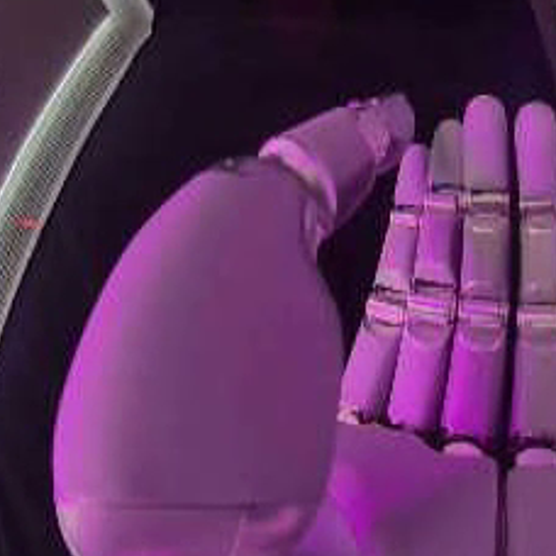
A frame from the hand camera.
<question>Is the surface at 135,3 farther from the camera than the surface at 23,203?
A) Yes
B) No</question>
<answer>A</answer>
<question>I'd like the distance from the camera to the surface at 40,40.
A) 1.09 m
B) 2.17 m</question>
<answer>A</answer>
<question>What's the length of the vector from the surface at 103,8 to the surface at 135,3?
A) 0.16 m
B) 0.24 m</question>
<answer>A</answer>
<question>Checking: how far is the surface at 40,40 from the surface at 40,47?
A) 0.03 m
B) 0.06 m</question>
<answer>A</answer>
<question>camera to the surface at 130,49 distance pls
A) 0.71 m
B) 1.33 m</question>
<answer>B</answer>
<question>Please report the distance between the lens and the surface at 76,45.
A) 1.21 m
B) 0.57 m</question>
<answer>A</answer>
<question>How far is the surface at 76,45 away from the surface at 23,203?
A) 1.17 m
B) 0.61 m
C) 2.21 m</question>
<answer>B</answer>
